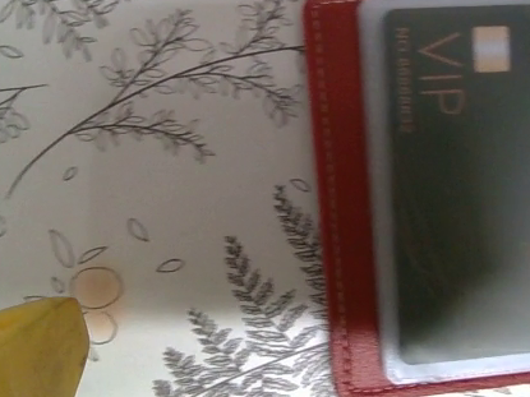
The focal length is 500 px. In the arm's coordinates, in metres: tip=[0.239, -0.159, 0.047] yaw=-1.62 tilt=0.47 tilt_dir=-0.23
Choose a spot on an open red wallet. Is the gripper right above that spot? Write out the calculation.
Open red wallet: at (337, 211)
Spot straight below the gripper: (319, 271)
Error right in the picture ≈ 0.004 m
Error up in the picture ≈ 0.015 m
Picture right, in the arm's axes = (cos(yaw), sin(yaw)) = (cos(-1.62), sin(-1.62)) = (-0.049, -0.999)
Picture up, in the arm's axes = (-sin(yaw), cos(yaw)) = (0.999, -0.049)
Move = error right × picture right + error up × picture up = 0.004 × (-0.049, -0.999) + 0.015 × (0.999, -0.049) = (0.015, -0.005) m
New position = tip + move = (0.239, -0.159) + (0.015, -0.005) = (0.254, -0.164) m
Length of the move = √(0.015² + (-0.005)²) = 0.016 m
Lined up (within 0.02 m)? 0.016 < 0.02, so yes
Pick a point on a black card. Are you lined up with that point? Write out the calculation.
Black card: at (492, 185)
Spot straight below the gripper: (319, 271)
Error right in the picture ≈ 0.042 m
Error up in the picture ≈ 0.021 m
Picture right, in the arm's axes = (cos(yaw), sin(yaw)) = (cos(-1.62), sin(-1.62)) = (-0.049, -0.999)
Picture up, in the arm's axes = (-sin(yaw), cos(yaw)) = (0.999, -0.049)
Move = error right × picture right + error up × picture up = 0.042 × (-0.049, -0.999) + 0.021 × (0.999, -0.049) = (0.019, -0.043) m
New position = tip + move = (0.239, -0.159) + (0.019, -0.043) = (0.258, -0.202) m
Length of the move = √(0.019² + (-0.043)²) = 0.047 m
Lined up (within 0.02 m)? 0.047 ≥ 0.02, so no
